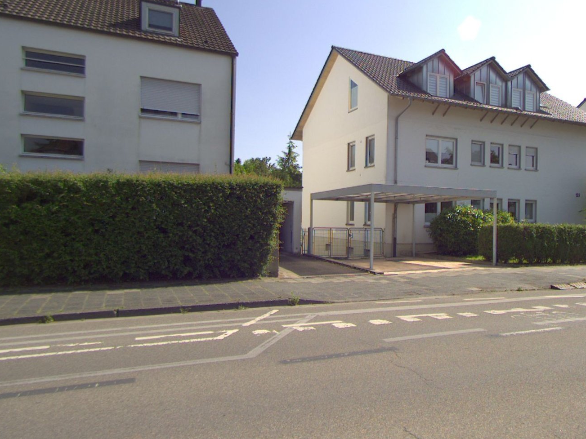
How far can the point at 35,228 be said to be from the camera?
9415 mm

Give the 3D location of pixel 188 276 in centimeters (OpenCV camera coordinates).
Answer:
(-233, 124, 1022)

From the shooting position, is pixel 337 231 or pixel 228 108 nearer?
pixel 228 108

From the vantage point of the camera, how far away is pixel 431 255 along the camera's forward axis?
57.1 feet

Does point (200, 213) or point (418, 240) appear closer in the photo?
point (200, 213)

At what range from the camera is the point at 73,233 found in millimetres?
9644

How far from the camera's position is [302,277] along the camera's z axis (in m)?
10.6

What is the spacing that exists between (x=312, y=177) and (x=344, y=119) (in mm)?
5136

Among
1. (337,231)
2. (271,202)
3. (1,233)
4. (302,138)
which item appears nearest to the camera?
(1,233)

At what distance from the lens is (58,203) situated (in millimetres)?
9481

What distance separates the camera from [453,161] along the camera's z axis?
21.2 metres

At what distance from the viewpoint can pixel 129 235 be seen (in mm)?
10020

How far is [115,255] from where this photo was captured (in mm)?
10086

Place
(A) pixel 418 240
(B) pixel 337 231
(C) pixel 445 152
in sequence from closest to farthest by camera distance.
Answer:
(A) pixel 418 240 → (C) pixel 445 152 → (B) pixel 337 231

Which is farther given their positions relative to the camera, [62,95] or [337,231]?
[337,231]

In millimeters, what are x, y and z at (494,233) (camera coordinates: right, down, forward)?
(7369, 506, 15675)

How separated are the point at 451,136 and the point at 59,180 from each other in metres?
17.5

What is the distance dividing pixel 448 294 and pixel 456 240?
1026 centimetres

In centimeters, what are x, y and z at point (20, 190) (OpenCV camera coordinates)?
(-557, -57, 959)

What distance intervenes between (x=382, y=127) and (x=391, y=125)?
0.44 m

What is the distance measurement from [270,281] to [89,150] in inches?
374

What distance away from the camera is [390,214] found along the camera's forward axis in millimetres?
19898

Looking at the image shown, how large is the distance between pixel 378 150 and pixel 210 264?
458 inches
